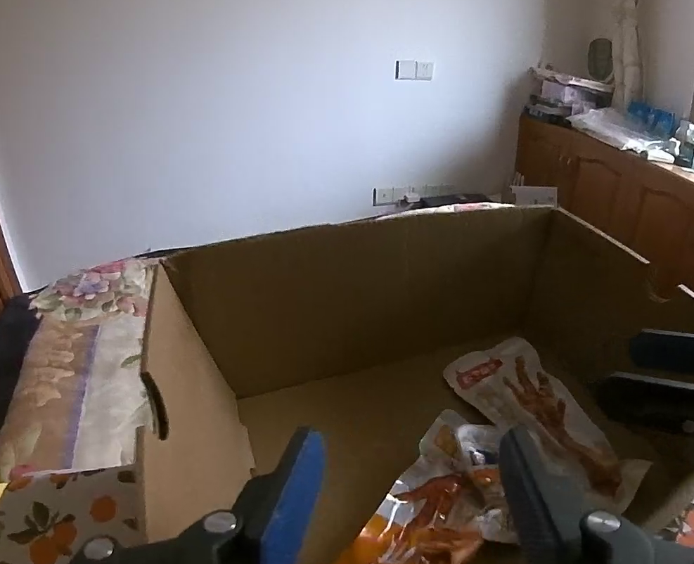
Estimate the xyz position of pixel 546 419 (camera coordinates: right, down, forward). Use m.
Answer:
(0.138, 0.095, 0.267)

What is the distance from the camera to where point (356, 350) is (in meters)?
0.328

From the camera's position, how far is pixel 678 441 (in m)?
0.212

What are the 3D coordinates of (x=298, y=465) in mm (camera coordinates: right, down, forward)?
(-13, 44, 98)

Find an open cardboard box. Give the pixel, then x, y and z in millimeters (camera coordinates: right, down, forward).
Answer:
(192,425), at (-77, 67, 193)

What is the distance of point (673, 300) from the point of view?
0.222 meters

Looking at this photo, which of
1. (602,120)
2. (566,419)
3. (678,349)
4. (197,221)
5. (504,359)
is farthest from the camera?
(197,221)

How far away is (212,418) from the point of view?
0.765 ft

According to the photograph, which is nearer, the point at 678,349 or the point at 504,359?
the point at 678,349

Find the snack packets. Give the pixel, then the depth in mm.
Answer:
(403, 558), 184 mm

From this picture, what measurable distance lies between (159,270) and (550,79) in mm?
2090

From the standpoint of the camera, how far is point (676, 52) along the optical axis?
1.293m

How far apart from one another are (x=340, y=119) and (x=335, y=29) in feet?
1.347

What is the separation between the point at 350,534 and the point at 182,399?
0.121 m

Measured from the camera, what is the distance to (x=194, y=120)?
1.647 metres

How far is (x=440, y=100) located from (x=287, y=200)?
84.1 centimetres

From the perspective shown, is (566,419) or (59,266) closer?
(566,419)

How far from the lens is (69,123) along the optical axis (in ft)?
4.817

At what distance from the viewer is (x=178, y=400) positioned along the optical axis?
18.8cm
